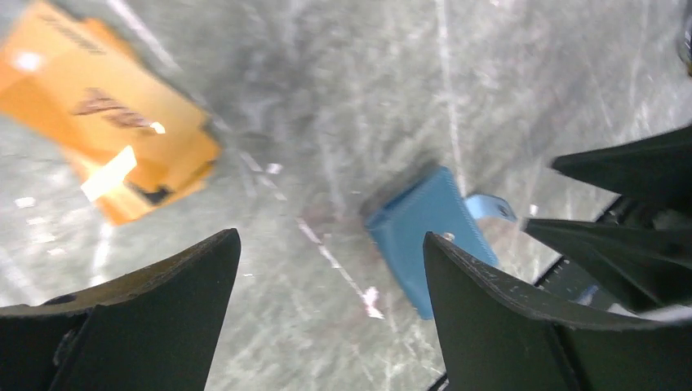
Give me the direct distance from the spot at pixel (192, 164) to the spot at pixel (189, 263).
A. 41 centimeters
B. 11 centimeters
C. 6 centimeters
D. 21 centimeters
B
From this vantage point, how far off is the spot at pixel (459, 142)?
A. 13 centimeters
B. 28 centimeters
B
Distance of the spot at pixel (189, 263) from the lens?
A. 10 centimeters
B. 5 centimeters
A
From where this photo was taken, how far away is the spot at pixel (454, 332)?
A. 11 centimeters
B. 16 centimeters
C. 24 centimeters
A
Report the depth value at the spot at pixel (192, 164).
A. 40 centimeters
B. 20 centimeters
B
